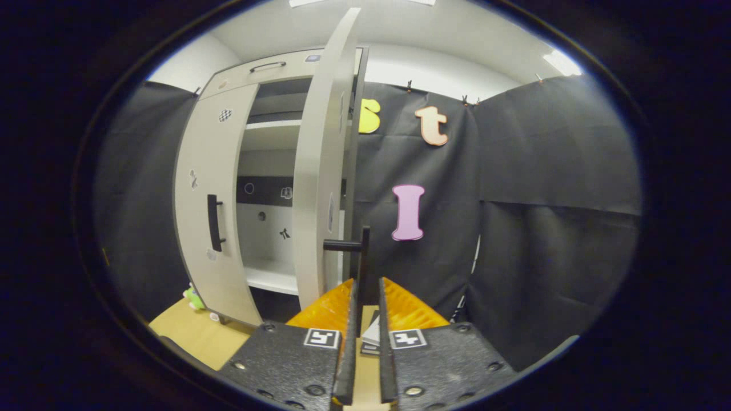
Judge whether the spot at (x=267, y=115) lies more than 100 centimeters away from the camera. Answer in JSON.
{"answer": false}
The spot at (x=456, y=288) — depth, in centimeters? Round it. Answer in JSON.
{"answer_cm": 102}
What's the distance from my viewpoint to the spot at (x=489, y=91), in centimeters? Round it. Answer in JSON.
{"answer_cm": 87}
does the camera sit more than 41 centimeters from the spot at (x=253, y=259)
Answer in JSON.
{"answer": true}
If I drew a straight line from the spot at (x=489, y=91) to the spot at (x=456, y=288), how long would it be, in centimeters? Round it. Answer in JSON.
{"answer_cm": 167}
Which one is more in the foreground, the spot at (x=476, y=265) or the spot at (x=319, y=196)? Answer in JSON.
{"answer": "spot at (x=319, y=196)"}
